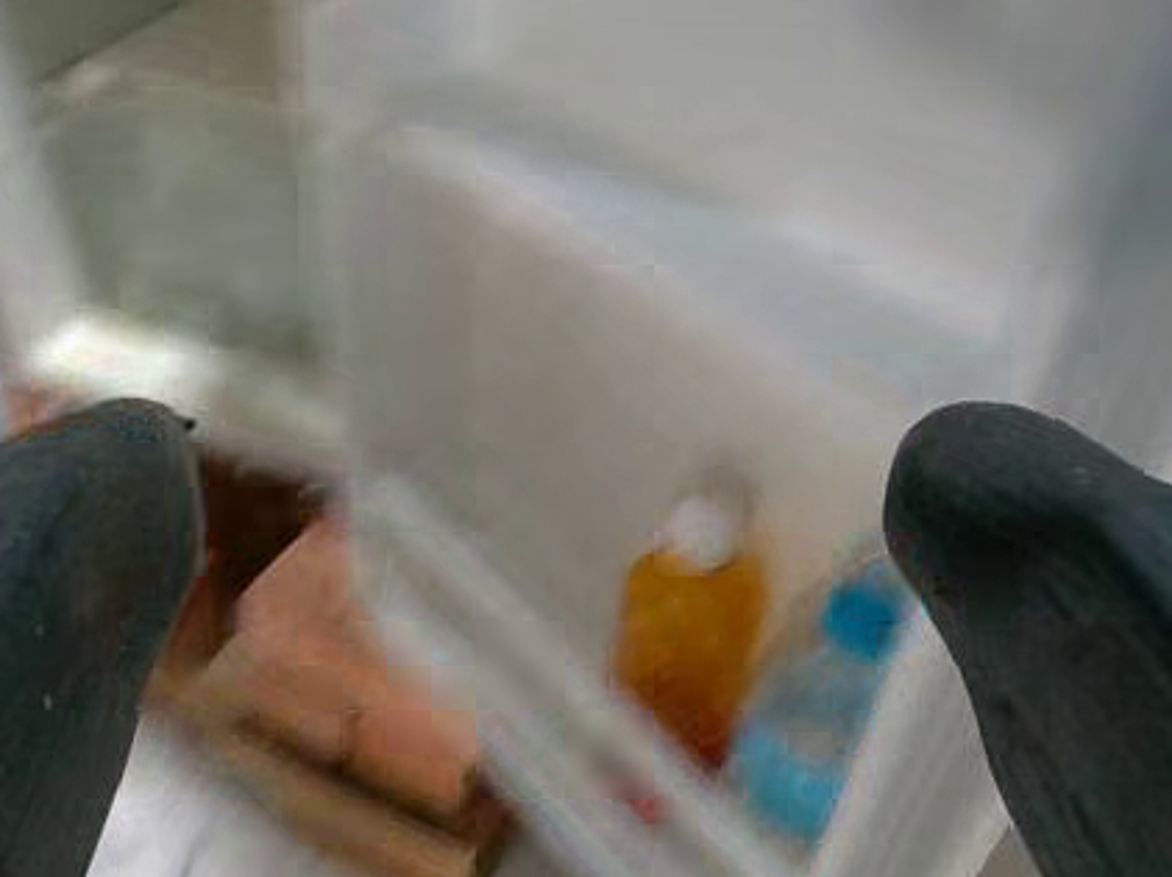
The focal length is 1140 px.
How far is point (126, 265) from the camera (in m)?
0.984
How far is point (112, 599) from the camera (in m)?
0.082
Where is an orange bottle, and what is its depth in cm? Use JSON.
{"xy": [694, 627], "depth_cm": 51.5}
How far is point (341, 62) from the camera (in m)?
0.512
